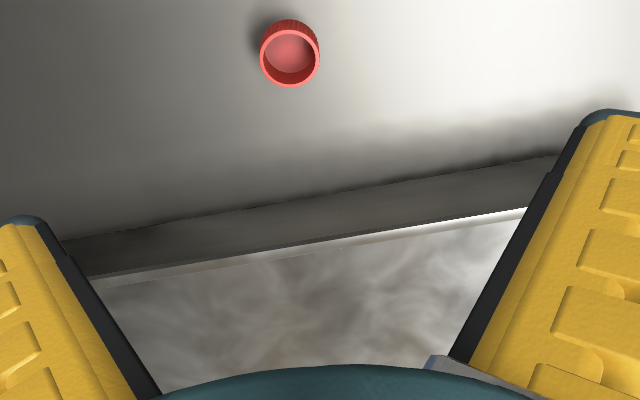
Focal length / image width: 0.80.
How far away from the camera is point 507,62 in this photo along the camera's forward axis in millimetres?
294

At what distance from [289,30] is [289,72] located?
33 mm

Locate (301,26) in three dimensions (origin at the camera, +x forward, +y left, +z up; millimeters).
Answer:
(268, 10, 90)

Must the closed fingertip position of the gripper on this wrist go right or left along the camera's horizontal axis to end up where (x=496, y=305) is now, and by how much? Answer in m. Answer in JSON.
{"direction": "right", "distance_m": 0.026}

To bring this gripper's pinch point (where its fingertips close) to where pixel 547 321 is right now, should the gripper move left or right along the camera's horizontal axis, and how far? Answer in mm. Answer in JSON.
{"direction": "right", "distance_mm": 31}

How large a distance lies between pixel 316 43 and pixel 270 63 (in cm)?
3.1

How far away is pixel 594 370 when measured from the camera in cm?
6.0

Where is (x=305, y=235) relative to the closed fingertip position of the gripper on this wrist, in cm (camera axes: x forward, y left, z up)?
(19.1, 0.7, -1.7)

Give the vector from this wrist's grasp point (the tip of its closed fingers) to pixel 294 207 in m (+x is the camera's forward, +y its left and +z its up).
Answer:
(0.216, 0.015, -0.001)

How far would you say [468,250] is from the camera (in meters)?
0.375

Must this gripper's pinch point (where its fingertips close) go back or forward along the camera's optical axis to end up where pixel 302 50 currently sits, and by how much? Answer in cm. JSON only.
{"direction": "forward", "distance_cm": 16.5}

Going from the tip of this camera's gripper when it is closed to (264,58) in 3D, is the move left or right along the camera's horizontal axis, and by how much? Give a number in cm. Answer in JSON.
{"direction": "left", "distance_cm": 2.8}

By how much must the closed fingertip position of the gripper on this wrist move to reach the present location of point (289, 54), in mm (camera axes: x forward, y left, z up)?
(166, 15, 85)

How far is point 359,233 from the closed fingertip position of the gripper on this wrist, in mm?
180

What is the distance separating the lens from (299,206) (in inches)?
13.15

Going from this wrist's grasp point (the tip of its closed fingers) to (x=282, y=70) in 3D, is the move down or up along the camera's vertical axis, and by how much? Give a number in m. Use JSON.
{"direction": "up", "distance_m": 0.077}

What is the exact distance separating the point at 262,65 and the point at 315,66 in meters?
0.028

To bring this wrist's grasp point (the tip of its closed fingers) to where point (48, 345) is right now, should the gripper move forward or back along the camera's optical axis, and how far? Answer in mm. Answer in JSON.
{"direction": "back", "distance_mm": 40}

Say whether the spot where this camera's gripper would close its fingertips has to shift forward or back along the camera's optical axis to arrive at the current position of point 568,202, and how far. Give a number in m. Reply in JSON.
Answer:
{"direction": "back", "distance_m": 0.036}

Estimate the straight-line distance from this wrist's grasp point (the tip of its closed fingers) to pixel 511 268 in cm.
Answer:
5.2
